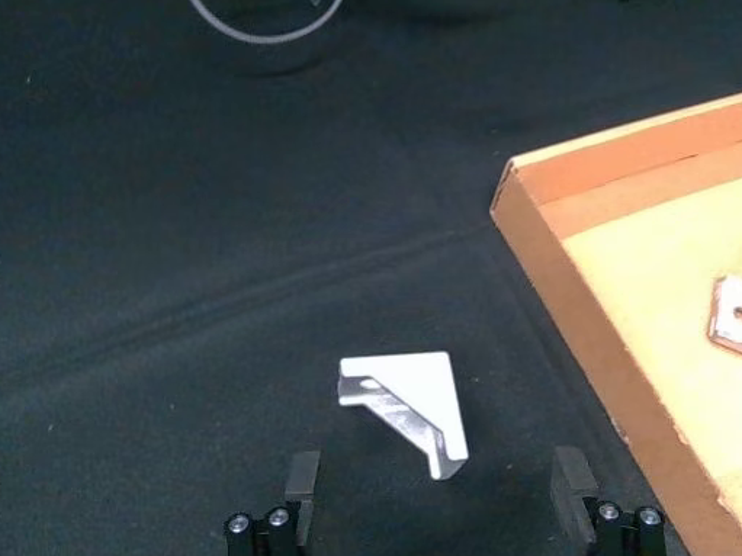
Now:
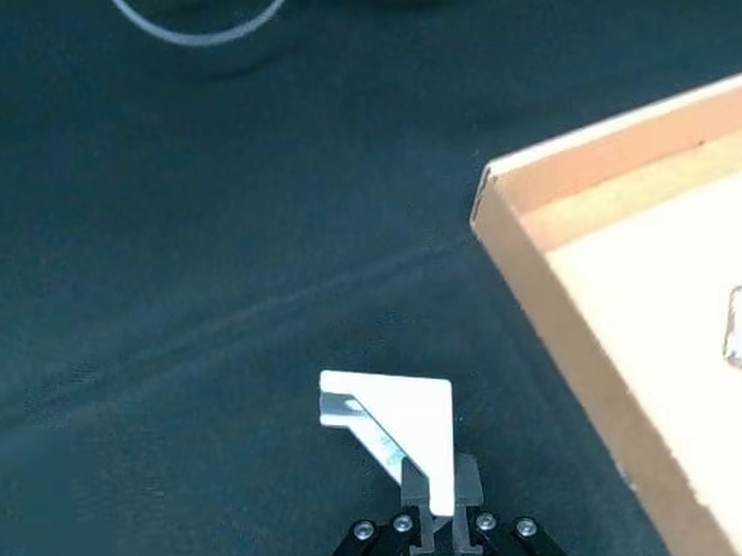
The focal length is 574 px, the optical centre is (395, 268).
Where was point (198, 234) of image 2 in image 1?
[252, 208]
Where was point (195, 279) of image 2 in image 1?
[249, 246]
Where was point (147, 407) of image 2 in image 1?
[207, 350]
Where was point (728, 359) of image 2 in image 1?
[710, 337]
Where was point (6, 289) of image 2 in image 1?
[84, 245]
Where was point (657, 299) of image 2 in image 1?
[650, 285]
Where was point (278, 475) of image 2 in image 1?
[320, 413]
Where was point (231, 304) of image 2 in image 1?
[281, 268]
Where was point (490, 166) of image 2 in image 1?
[512, 160]
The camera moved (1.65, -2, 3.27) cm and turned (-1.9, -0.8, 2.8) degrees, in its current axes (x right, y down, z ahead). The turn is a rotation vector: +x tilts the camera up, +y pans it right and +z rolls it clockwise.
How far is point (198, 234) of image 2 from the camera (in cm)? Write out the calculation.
Match in image 1: (252, 208)
Lens distortion: small
Without the rotation = (252, 208) rotated by (1.9, 0.8, -2.8) degrees = (257, 196)
Disparity in x = 257 - 198 = 59 px
Pixels from centre = 257 - 395 = -138 px
Depth = (focal length * move right - pixels from centre * move ahead) / disparity = (574 * 1.65 - (-138) * 3.27) / 59 = (947.1 - (-451.26)) / 59 = 1398.36 / 59 = 23.7 cm
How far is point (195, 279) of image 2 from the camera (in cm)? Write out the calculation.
Match in image 1: (249, 246)
Lens distortion: small
Without the rotation = (249, 246) rotated by (1.9, 0.8, -2.8) degrees = (256, 234)
Disparity in x = 256 - 195 = 61 px
Pixels from centre = 256 - 395 = -139 px
Depth = (focal length * move right - pixels from centre * move ahead) / disparity = (574 * 1.65 - (-139) * 3.27) / 61 = (947.1 - (-454.53)) / 61 = 1401.63 / 61 = 23.0 cm
